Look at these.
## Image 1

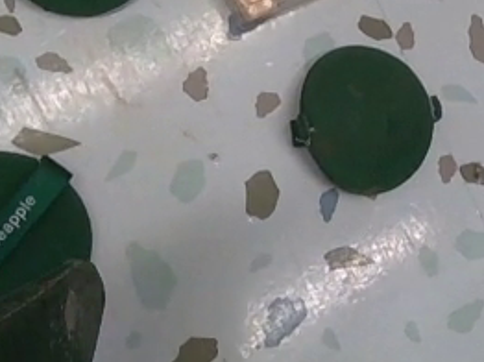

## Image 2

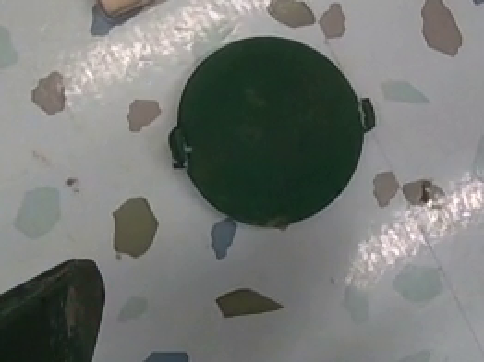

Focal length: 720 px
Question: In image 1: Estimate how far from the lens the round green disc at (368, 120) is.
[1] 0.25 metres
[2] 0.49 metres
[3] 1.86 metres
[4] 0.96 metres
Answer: [1]

